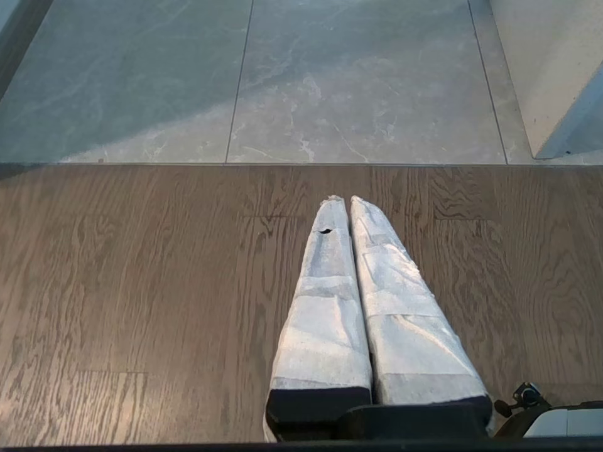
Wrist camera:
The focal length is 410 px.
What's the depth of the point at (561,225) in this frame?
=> 0.801 meters
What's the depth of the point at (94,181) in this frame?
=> 0.906 meters
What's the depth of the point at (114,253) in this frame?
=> 0.816 meters
